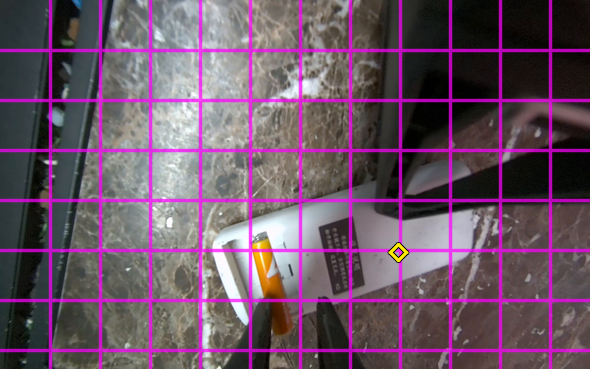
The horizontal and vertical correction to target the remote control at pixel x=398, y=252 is 55 millimeters right and 14 millimeters up.
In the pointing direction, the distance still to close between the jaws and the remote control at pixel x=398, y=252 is 19 millimeters.
